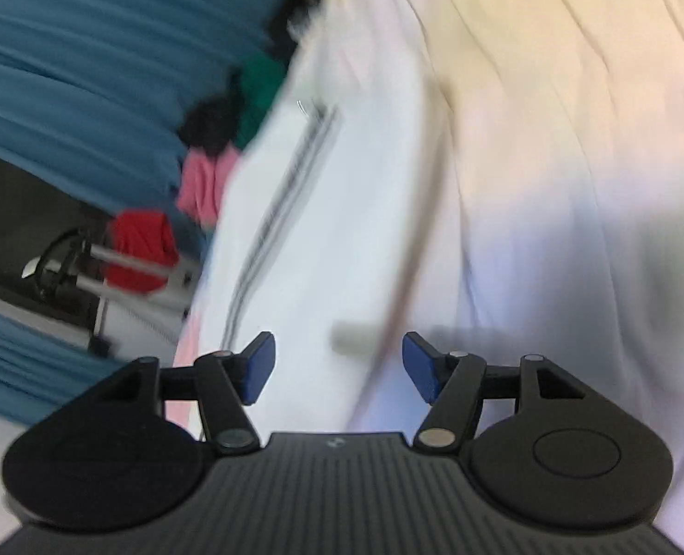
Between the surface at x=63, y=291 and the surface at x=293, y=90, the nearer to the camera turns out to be the surface at x=293, y=90.
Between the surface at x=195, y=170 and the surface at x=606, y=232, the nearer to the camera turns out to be the surface at x=606, y=232.
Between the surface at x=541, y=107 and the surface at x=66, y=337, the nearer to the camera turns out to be the surface at x=541, y=107.
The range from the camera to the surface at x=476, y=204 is 17.6 centimetres.
